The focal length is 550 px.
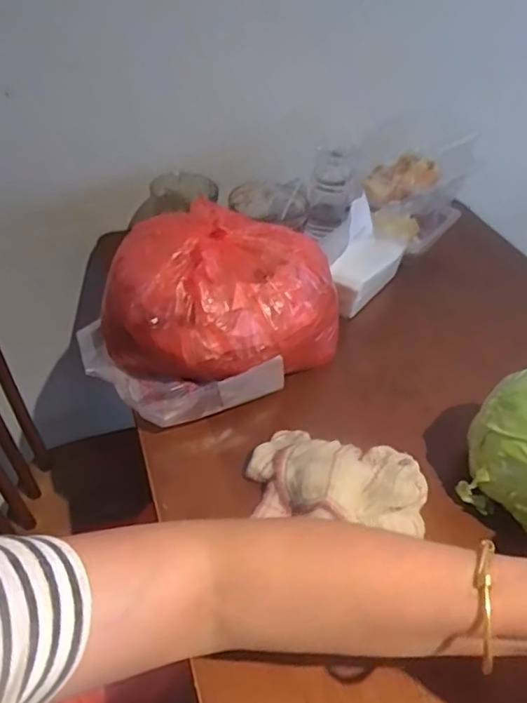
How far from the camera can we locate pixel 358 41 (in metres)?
0.566

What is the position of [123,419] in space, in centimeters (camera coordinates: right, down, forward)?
(-25.4, 12.3, 100.9)

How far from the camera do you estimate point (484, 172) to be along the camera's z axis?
35.13 inches

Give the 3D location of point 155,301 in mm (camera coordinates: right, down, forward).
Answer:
(-97, -45, 499)

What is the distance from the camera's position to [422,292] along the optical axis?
2.365ft

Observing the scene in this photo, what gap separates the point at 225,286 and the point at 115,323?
4.77 inches

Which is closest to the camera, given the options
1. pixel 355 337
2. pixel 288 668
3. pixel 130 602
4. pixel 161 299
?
pixel 130 602

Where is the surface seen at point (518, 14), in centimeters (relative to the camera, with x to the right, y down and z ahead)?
(30.9, -40.9, 67.4)

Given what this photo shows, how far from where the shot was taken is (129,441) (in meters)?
0.916

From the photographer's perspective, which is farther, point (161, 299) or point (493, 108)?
point (493, 108)

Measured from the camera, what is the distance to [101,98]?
49.6cm

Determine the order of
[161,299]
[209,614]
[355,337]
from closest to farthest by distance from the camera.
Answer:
1. [209,614]
2. [161,299]
3. [355,337]

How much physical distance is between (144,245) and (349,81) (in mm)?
311

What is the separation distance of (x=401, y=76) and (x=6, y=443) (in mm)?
699

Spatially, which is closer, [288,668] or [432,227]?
[288,668]

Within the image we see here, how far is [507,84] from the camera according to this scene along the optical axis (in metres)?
0.775

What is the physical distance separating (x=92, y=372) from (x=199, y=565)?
32.6cm

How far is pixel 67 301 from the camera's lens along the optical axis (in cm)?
90.5

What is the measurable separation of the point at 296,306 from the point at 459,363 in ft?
0.792

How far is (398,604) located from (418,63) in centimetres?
61.2

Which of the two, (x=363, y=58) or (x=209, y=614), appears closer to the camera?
(x=209, y=614)

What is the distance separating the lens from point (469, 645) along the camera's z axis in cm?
28.8

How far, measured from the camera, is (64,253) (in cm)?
82.4
